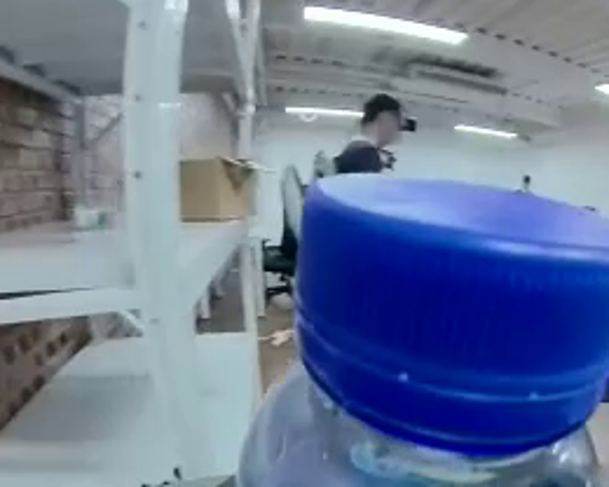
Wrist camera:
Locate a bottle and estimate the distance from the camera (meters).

429,464, 0.06 m

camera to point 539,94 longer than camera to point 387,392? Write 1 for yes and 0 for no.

1

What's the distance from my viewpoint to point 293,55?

4.40 m

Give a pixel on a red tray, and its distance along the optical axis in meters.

No red tray visible

